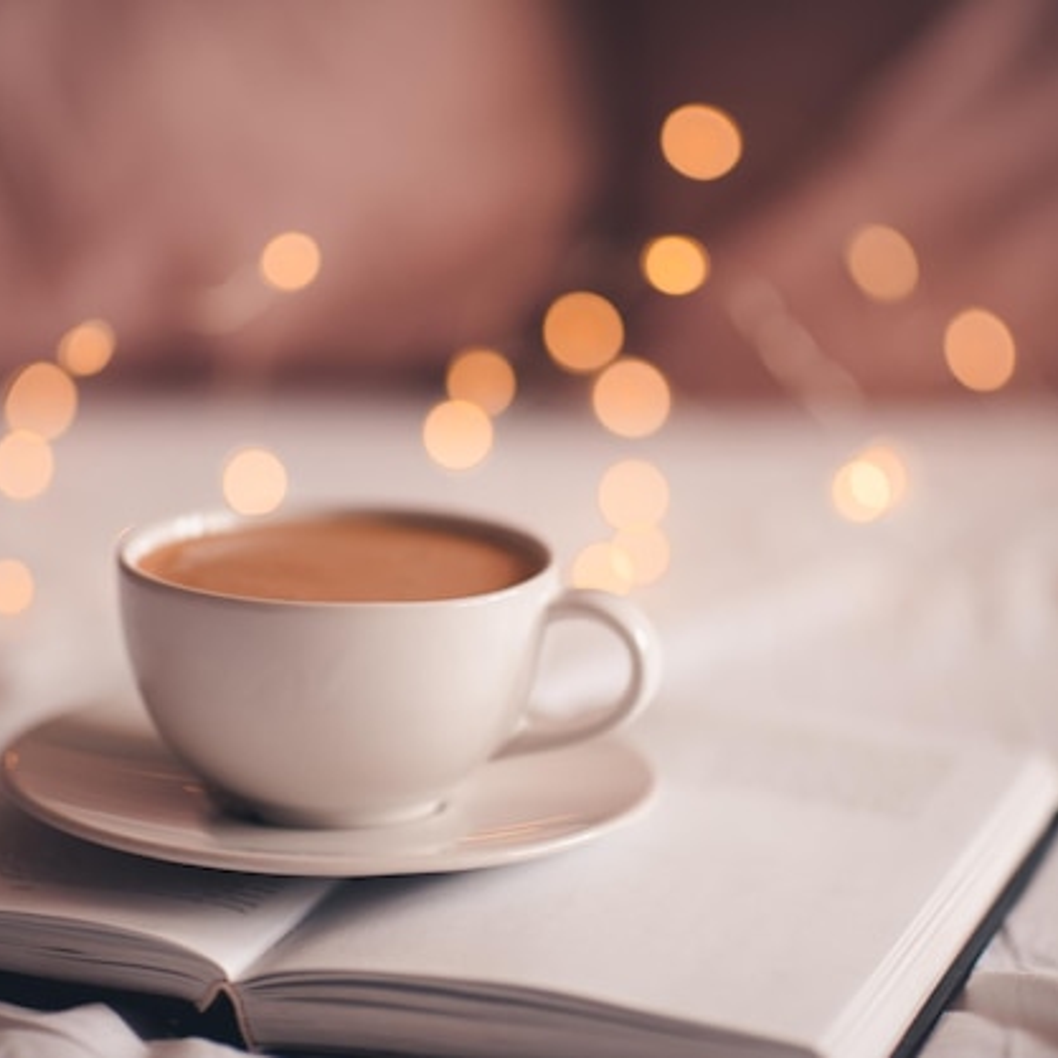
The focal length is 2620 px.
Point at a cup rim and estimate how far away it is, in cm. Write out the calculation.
Position in the image: (227, 521)
Edges: (115, 546), (551, 551)
Size in pixels = √((551 − 115)² + (551 − 546)²) = 436 px
Actual size ≈ 10.3 cm
Distance from the camera = focal length × actual size / size in pixels = 2620 × 10.3 / 436 = 61.9 cm
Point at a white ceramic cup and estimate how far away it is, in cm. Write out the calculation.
Position in the image: (356, 678)
Edges: (138, 678), (655, 678)
Size in pixels = 655 − 138 = 517 px
Actual size ≈ 11.4 cm
Distance from the camera = focal length × actual size / size in pixels = 2620 × 11.4 / 517 = 57.8 cm
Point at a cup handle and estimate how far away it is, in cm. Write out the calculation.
Position in the image: (630, 693)
Edges: (554, 747), (635, 607)
Size in pixels = √((635 − 554)² + (747 − 607)²) = 162 px
Actual size ≈ 3.7 cm
Distance from the camera = focal length × actual size / size in pixels = 2620 × 3.7 / 162 = 59.8 cm
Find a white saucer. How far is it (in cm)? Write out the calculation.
Position in the image: (199, 835)
Edges: (6, 785), (630, 815)
Size in pixels = √((630 − 6)² + (815 − 785)²) = 625 px
Actual size ≈ 14.1 cm
Distance from the camera = focal length × actual size / size in pixels = 2620 × 14.1 / 625 = 59.1 cm
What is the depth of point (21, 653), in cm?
75.9
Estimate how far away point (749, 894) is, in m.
0.567
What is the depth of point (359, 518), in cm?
65.1
